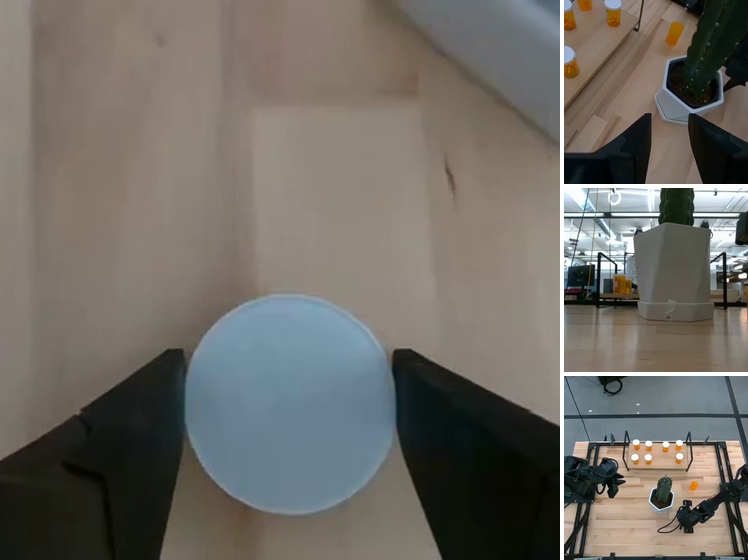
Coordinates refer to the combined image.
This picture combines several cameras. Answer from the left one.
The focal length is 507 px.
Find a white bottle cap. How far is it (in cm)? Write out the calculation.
Location: (290, 400)
Edges: (290, 294), (290, 514)
Span in the image = 514 - 294 = 220 px
Physical span ≈ 4.3 cm
Depth = focal length * physical span / span in the image = 507 * 4.3 / 220 = 9.9 cm
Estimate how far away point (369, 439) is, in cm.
10.0
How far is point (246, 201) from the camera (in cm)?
11.4
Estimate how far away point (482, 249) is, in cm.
11.3
